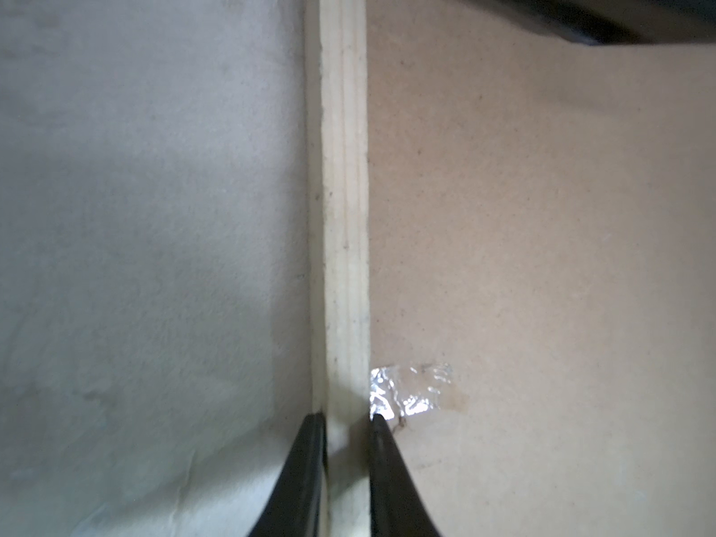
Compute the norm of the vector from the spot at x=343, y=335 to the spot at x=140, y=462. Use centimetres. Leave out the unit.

7.4

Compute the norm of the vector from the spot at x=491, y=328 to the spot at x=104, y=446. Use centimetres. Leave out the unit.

13.8

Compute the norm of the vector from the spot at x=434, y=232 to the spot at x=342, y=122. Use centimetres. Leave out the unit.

5.2

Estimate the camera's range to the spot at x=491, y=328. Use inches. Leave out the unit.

4.9

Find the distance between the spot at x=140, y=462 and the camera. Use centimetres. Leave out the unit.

9.2

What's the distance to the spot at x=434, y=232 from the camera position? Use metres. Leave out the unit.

0.115

